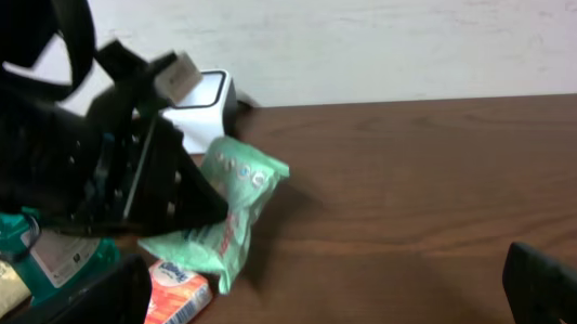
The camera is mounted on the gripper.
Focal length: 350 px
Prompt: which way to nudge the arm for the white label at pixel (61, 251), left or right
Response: Left.

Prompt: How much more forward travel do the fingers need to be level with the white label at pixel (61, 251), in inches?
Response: ~5.3 inches.

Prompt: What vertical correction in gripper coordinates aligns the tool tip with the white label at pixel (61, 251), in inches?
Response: 4.2 inches down.

